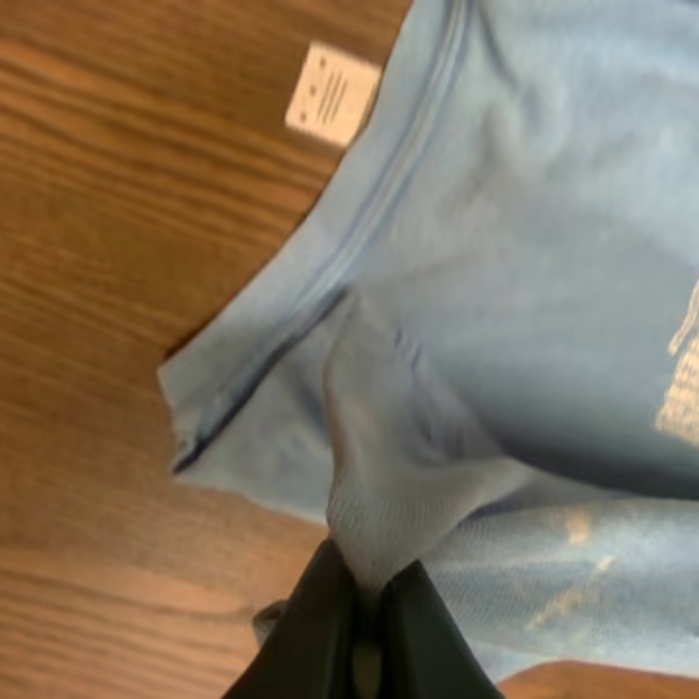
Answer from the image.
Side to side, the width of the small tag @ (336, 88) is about 23 millimeters.
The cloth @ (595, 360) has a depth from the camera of 221 millimeters.
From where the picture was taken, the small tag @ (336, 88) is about 201 millimeters away.
